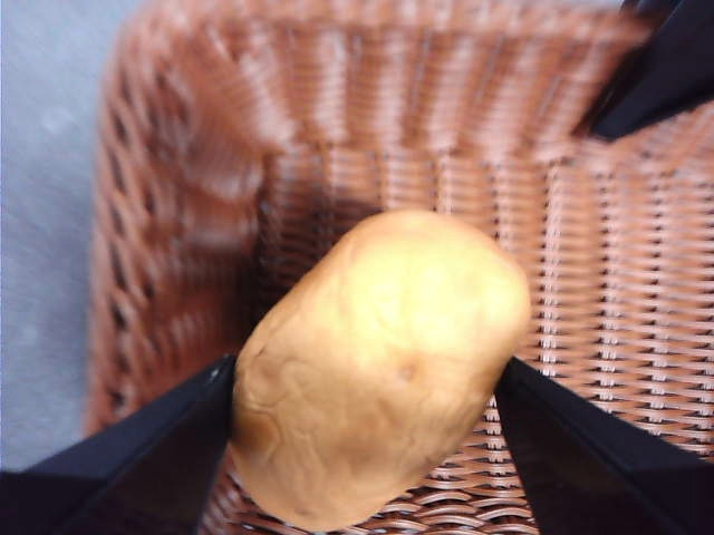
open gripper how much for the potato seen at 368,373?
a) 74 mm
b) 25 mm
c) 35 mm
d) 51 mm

d) 51 mm

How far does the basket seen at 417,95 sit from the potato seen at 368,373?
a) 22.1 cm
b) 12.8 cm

b) 12.8 cm

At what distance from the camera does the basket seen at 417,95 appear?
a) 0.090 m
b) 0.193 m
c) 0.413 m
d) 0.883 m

b) 0.193 m

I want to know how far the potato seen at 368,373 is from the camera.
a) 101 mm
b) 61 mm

a) 101 mm

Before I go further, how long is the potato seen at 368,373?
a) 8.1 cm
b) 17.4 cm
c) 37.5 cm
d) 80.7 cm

a) 8.1 cm

